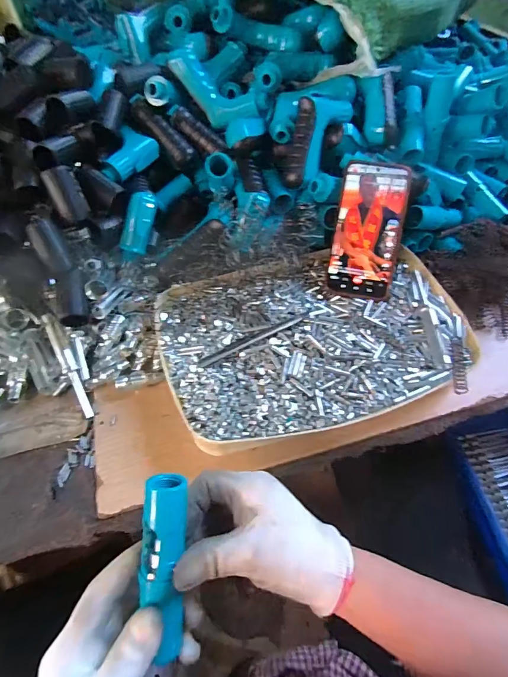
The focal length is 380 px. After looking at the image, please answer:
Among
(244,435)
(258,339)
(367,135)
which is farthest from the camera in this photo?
(367,135)

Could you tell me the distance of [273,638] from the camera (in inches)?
30.82

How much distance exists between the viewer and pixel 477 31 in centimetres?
85.8

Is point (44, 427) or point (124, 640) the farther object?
point (44, 427)

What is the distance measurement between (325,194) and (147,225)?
229mm

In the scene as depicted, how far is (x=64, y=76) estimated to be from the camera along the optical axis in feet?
1.606

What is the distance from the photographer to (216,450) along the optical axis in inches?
14.65

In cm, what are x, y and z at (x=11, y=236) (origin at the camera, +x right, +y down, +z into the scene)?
(-27.8, -11.7, 44.0)

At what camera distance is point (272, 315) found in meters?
0.447

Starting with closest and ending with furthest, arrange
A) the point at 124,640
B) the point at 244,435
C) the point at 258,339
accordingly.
the point at 124,640
the point at 244,435
the point at 258,339

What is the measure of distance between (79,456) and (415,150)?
56.7cm

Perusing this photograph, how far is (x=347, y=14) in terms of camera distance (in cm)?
46.8

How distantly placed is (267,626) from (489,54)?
1.305 m

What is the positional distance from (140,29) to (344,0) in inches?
12.38

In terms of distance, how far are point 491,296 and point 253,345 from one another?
1.051 ft

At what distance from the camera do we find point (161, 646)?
252 millimetres

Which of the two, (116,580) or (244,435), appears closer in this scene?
(116,580)

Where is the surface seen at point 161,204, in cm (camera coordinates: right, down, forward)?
(-13.0, -18.8, 53.7)

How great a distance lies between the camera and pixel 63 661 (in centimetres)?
24.1

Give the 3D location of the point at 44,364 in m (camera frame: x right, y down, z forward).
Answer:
(-0.242, 0.030, 0.441)

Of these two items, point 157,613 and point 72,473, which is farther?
point 72,473

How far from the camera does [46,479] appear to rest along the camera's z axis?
389mm

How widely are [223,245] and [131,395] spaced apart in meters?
0.211
